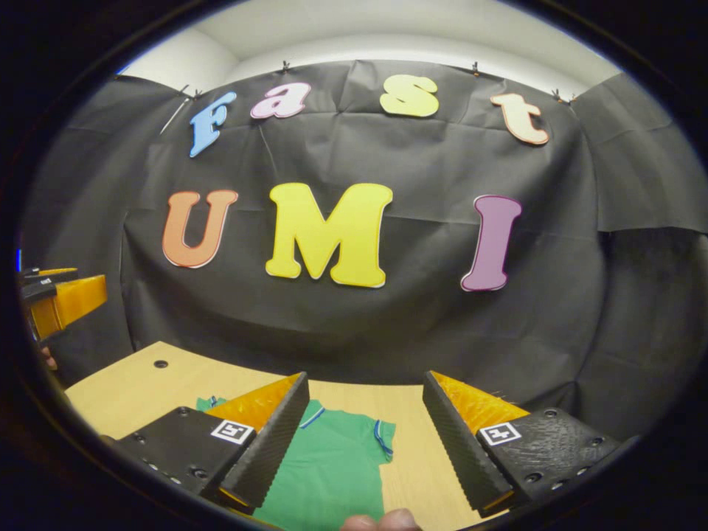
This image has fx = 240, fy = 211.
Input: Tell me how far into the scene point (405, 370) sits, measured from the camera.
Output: Somewhere near 64.1 centimeters.
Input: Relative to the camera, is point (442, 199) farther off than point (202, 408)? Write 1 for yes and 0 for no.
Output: 1
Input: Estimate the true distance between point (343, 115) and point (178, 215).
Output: Roughly 68.4 centimeters in a straight line.
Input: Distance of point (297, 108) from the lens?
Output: 61.9 centimeters or so.
